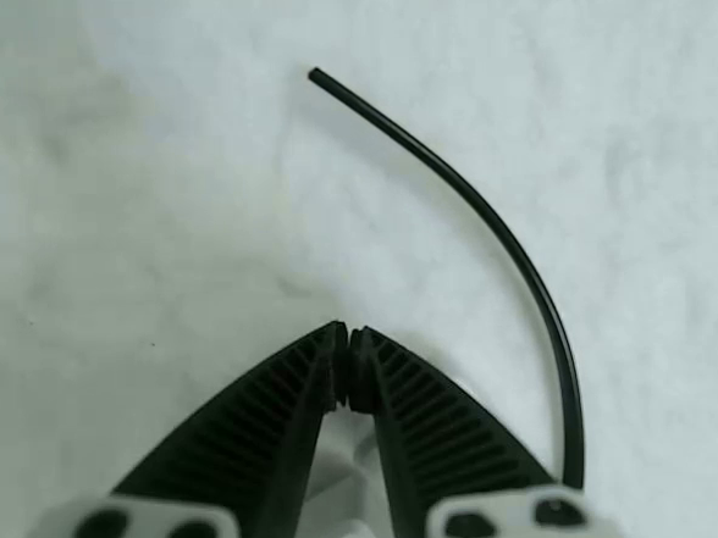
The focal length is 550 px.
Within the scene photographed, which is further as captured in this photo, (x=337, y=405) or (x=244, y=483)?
(x=337, y=405)

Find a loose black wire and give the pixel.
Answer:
(501, 229)

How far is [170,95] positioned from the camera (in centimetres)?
13.7

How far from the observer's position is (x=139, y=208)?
139 millimetres

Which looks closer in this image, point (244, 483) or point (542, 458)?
point (244, 483)

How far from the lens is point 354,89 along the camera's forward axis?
133 millimetres

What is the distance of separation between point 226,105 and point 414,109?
0.046 meters

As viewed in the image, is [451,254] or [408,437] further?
[451,254]

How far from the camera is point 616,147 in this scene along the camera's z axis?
0.129 metres

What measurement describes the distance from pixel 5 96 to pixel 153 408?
0.085 metres

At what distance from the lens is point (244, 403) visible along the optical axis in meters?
0.104

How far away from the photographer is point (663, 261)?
0.130 metres

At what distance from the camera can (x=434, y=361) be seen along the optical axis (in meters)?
0.136

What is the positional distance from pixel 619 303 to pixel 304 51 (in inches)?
3.83

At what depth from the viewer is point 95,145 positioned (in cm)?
13.9

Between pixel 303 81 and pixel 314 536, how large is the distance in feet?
0.355

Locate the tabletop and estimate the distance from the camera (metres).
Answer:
[164, 161], 0.138 metres

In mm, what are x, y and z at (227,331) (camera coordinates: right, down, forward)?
(-33, 16, 140)

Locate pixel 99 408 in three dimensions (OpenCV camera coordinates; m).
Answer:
(-0.066, 0.036, 0.144)
